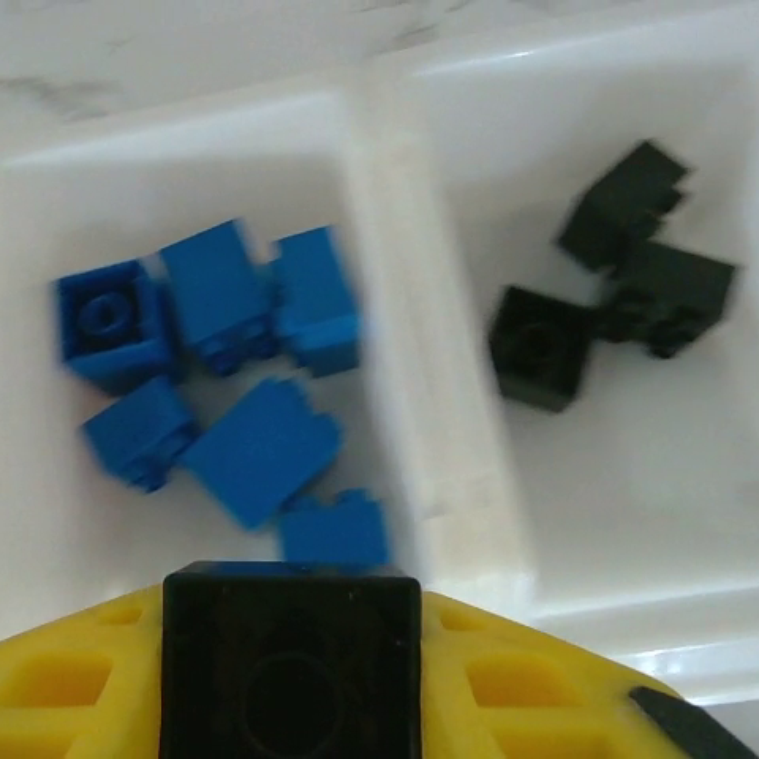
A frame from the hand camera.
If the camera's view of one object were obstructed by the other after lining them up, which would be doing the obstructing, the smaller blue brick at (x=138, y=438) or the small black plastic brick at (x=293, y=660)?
the small black plastic brick
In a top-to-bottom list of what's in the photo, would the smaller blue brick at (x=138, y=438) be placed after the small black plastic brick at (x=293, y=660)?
no
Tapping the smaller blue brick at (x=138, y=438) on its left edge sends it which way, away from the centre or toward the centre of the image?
toward the centre
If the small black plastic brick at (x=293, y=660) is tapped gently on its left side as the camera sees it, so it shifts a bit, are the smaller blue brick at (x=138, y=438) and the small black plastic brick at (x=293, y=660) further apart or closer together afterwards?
further apart
